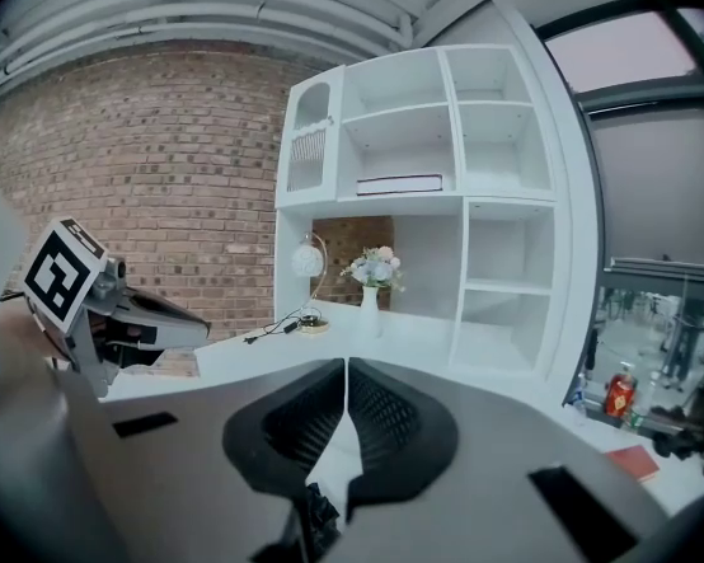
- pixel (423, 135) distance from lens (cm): 61.6
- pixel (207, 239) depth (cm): 83.0
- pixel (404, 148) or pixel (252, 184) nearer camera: pixel (404, 148)
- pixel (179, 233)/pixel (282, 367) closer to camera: pixel (282, 367)
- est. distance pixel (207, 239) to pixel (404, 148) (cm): 104.6
